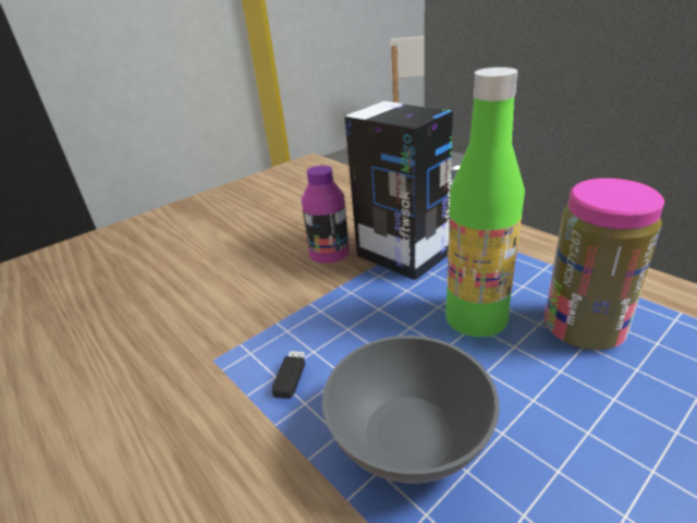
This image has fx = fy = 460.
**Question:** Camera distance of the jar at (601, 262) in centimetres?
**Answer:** It's 36.1 centimeters away.

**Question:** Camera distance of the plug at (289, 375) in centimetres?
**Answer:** It's 40.4 centimeters away.

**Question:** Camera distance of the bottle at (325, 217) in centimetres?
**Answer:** It's 53.9 centimeters away.

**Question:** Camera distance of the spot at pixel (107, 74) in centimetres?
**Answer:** It's 238.5 centimeters away.

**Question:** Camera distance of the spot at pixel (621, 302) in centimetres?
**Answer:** It's 37.7 centimeters away.

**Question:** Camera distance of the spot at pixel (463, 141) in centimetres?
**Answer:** It's 105.9 centimeters away.

